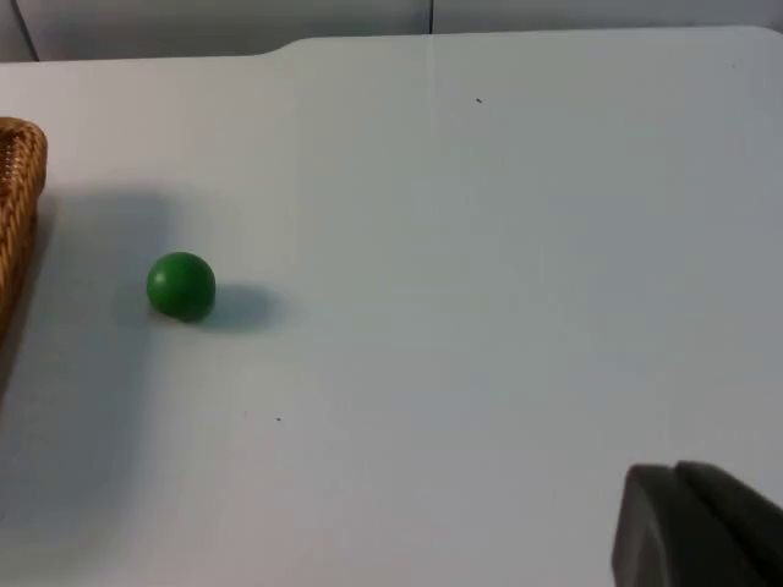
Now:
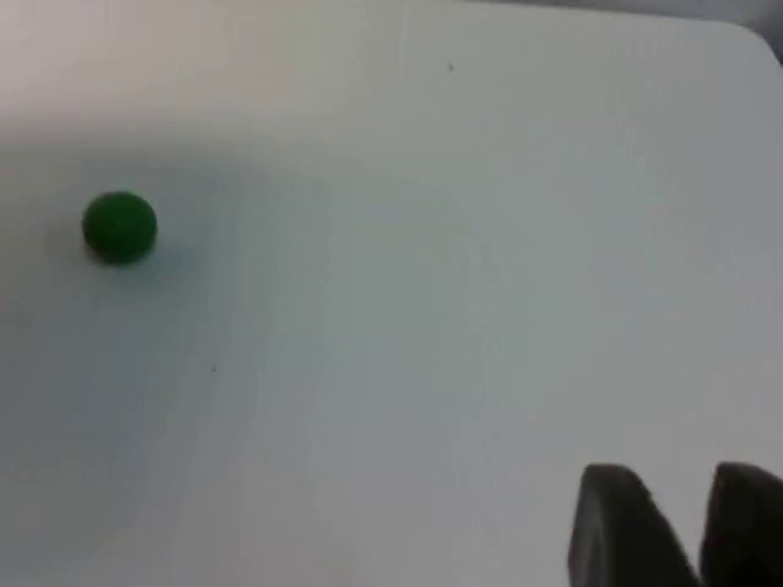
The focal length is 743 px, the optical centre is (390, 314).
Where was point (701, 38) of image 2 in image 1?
[722, 42]
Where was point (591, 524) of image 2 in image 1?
on the gripper
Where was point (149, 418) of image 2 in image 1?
[225, 463]
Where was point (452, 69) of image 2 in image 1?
[478, 102]
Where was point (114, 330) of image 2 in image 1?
[184, 383]
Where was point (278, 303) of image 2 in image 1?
[334, 343]
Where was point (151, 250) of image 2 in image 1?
[213, 305]
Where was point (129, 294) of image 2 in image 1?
[195, 348]
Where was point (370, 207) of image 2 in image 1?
[412, 242]
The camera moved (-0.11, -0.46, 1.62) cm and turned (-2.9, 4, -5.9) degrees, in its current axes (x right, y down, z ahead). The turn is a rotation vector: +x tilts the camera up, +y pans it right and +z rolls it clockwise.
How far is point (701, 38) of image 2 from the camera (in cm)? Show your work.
In image 1: (722, 42)
Lens distortion: small
Without the rotation = (722, 42) rotated by (2.9, -4, 5.9) degrees = (695, 40)
Parallax in x = 695 - 701 = -6 px, too small to triangulate
Depth by eye: about 70.6 cm
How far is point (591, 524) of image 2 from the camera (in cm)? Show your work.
In image 1: it moves with the camera, so can't triangulate
Depth by eye: about 10.4 cm
